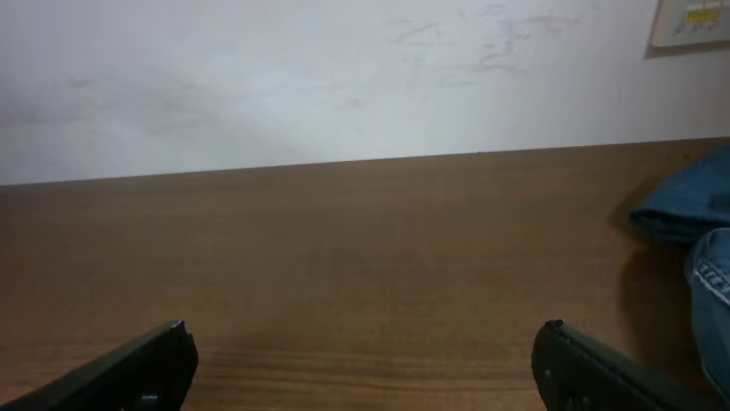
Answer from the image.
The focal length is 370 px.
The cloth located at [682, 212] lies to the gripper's right.
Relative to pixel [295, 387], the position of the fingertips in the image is higher.
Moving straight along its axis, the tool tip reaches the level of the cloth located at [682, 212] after 22.8 cm.
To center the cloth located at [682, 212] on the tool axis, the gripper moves 28.9 cm to the right and 7.4 cm down.
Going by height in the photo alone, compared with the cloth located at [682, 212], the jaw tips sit lower.
